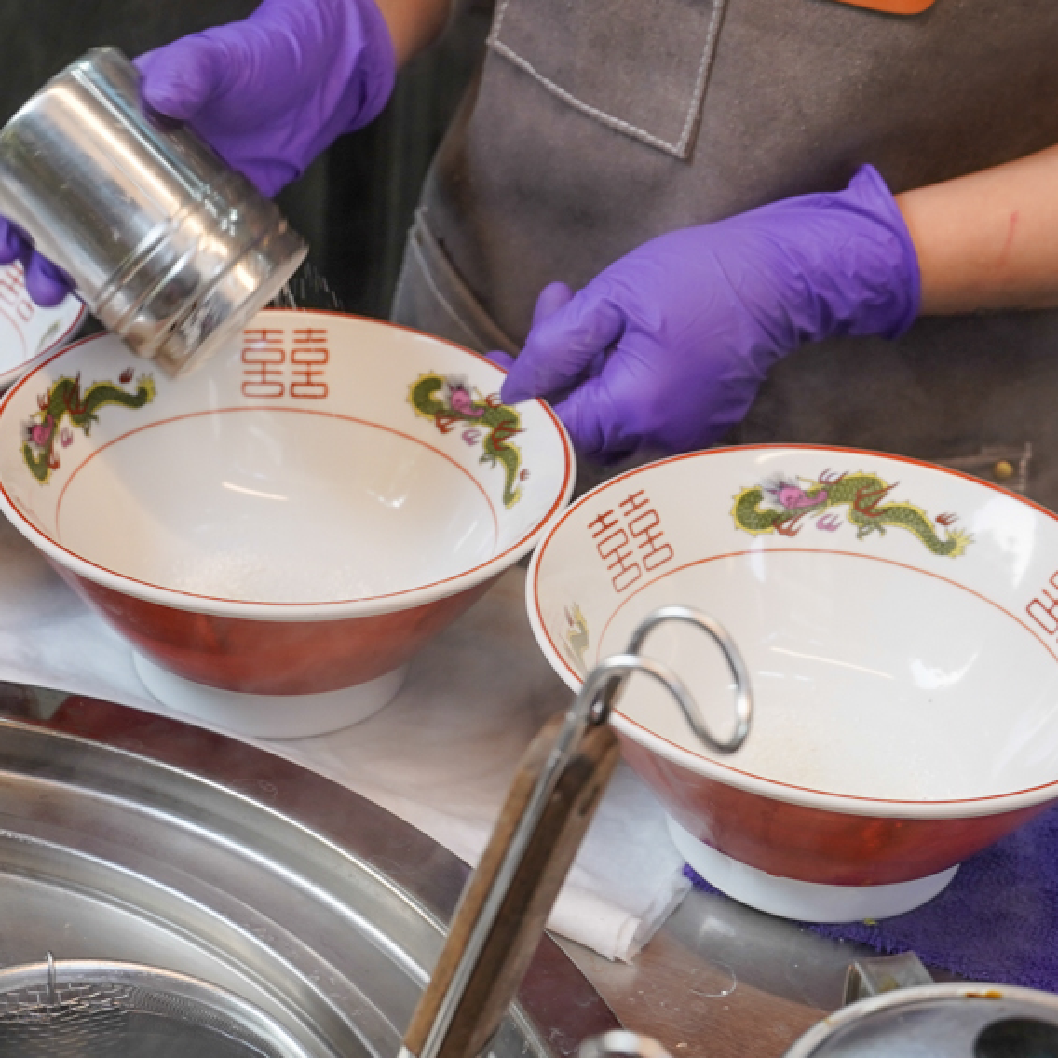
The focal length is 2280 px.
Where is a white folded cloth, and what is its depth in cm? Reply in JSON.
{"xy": [384, 755], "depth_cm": 78.2}
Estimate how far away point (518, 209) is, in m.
0.993
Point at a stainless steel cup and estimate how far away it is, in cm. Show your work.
Location: (136, 215)
Edges: (25, 107), (252, 315)
Apparent span = √((252 - 25)² + (315 - 107)²) = 308 px
Actual span ≈ 10.5 cm
Depth = focal length · actual span / apparent span = 2280 · 10.5 / 308 = 77.7 cm
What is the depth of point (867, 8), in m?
0.875
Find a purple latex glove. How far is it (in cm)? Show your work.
Location: (714, 319)
Edges: (505, 401), (904, 230)
Apparent span = √((904 - 505)² + (401 - 230)²) = 434 px
Actual span ≈ 16.4 cm
Depth = focal length · actual span / apparent span = 2280 · 16.4 / 434 = 86.2 cm
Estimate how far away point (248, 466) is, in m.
0.879
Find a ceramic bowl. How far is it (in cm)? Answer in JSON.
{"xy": [855, 665], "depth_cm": 81.2}
